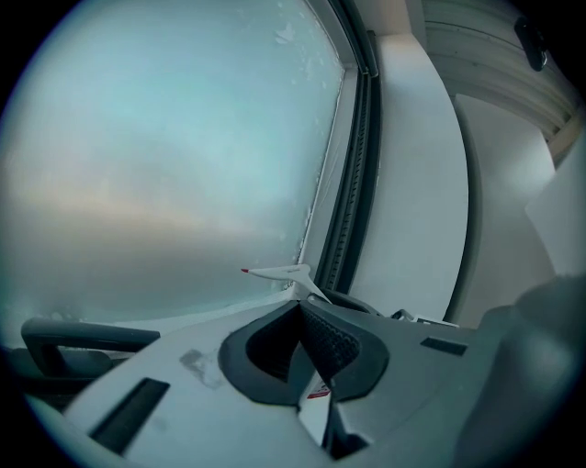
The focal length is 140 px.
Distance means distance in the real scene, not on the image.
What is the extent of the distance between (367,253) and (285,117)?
33.9 centimetres

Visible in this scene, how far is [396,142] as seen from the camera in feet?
0.97

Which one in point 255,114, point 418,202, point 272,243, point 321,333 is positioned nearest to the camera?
point 321,333

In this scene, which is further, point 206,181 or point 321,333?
point 206,181

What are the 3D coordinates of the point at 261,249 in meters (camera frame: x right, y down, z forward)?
(-0.049, 0.023, 0.211)

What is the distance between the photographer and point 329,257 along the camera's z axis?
28.6cm

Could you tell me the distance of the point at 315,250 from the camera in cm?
29.7

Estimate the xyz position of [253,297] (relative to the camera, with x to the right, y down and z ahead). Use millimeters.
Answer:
(-67, 109, 221)

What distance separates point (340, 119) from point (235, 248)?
39.3 centimetres

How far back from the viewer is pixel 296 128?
206 millimetres

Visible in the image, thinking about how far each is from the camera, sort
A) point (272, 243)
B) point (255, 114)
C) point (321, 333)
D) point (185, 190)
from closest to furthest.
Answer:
1. point (321, 333)
2. point (185, 190)
3. point (255, 114)
4. point (272, 243)

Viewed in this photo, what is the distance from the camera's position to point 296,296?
0.968 feet

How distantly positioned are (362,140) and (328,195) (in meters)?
0.16

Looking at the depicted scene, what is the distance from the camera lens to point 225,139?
125 mm

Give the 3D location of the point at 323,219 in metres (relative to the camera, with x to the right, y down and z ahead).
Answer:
(0.066, -0.031, 0.295)

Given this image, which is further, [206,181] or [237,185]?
[237,185]

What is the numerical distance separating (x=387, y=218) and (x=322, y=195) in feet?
0.57

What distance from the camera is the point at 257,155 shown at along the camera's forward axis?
0.538 ft

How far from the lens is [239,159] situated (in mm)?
146

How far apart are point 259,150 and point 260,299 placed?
0.24 meters

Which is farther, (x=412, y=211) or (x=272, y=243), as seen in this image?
(x=412, y=211)

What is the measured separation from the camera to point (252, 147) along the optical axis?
15.4cm

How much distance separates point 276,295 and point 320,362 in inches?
8.07
